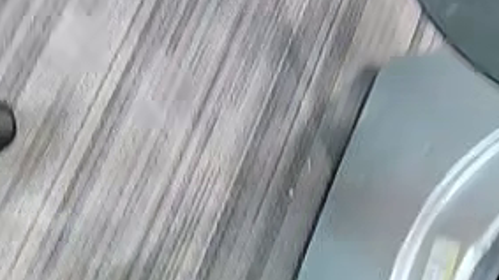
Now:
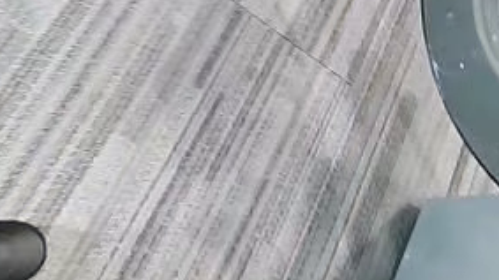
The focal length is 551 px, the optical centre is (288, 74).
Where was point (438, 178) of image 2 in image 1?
[398, 38]
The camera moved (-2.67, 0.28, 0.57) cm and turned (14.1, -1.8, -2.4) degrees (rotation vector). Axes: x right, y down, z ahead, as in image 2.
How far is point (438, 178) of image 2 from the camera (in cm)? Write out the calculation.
Same point in image 1: (398, 38)
Lens distortion: small
With the camera's turn undone = (398, 38) rotated by (-14.1, 1.8, 2.4) degrees = (417, 180)
Disparity in x = 417 - 438 = -21 px
Pixels from centre = 417 - 288 = 129 px
Depth = (focal length * move right - pixels from centre * move ahead) / disparity = (551 * (-2.67) - 129 * 0.57) / (-21) = (-1471.17 - 73.53) / (-21) = -1544.7 / (-21) = 73.6 cm
